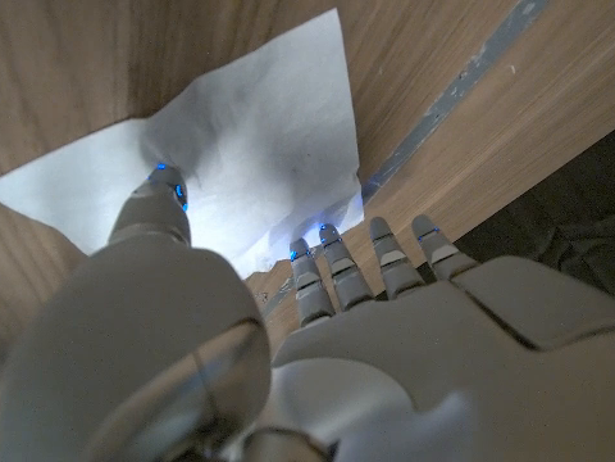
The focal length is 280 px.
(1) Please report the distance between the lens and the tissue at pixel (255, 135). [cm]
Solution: About 13.3 centimeters from the camera.
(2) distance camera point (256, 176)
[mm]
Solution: 154 millimeters.
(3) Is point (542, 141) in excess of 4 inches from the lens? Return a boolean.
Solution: true
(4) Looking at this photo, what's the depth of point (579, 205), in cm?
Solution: The camera is 30.4 centimeters from point (579, 205).
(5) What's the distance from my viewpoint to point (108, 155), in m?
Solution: It's roughly 0.118 meters from the lens.
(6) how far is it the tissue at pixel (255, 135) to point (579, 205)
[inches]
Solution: roughly 14.6 inches
